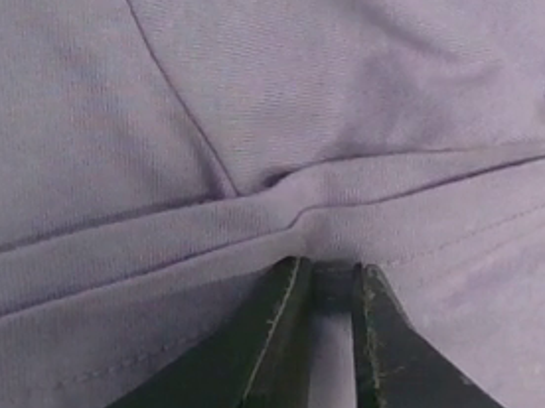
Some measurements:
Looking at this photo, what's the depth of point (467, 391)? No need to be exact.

8 centimeters

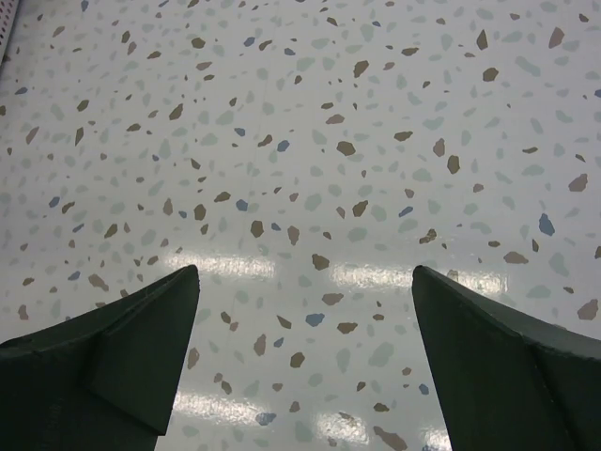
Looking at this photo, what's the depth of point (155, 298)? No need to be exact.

11 centimeters

